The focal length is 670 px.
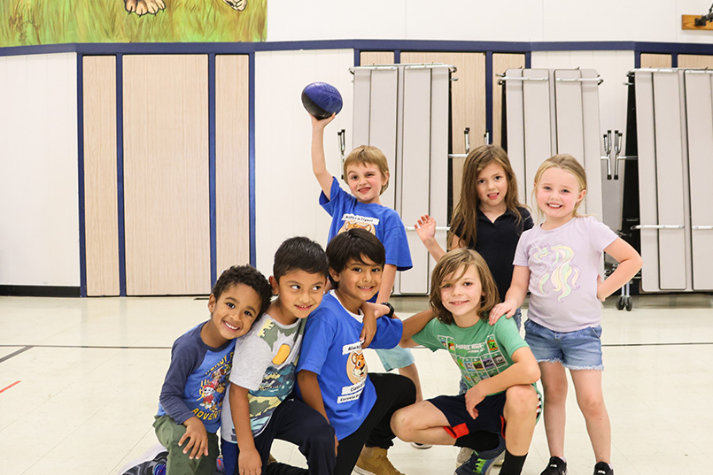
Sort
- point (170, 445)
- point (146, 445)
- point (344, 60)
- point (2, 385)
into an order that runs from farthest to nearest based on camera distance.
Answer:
point (344, 60) → point (2, 385) → point (146, 445) → point (170, 445)

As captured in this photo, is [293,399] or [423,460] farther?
[423,460]

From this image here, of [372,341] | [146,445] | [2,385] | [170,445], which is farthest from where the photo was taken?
[2,385]

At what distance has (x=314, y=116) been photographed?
2620 millimetres

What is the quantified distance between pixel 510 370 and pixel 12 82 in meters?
6.06

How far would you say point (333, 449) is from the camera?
189 centimetres

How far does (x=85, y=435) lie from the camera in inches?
105

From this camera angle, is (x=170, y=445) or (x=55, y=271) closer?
(x=170, y=445)

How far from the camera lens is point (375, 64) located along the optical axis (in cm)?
598

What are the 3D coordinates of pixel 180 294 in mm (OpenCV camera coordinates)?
(-1666, 536, 6417)

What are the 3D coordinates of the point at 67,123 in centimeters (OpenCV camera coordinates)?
(-269, -107, 635)

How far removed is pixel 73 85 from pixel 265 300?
17.3 feet

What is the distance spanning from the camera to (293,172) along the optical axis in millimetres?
6189

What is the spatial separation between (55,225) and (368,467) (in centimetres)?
515

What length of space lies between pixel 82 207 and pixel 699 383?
5.36 m

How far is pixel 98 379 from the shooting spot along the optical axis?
11.4 feet

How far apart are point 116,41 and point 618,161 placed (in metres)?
4.75

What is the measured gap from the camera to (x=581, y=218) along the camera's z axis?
212 centimetres

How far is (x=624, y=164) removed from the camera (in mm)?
5867

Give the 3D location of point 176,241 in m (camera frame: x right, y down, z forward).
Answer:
(-1.68, 0.03, 6.35)

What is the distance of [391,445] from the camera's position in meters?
2.23

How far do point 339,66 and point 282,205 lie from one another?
4.51 feet
